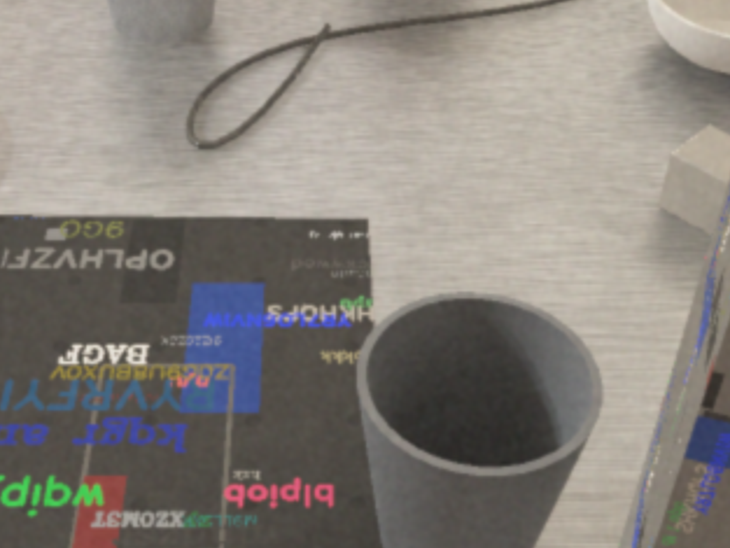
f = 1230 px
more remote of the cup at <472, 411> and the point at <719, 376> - the cup at <472, 411>
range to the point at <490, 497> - 35.4 centimetres
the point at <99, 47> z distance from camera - 64.1 centimetres
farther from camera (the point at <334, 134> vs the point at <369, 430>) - the point at <334, 134>
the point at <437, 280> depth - 52.1 centimetres
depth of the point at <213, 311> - 50.1 centimetres
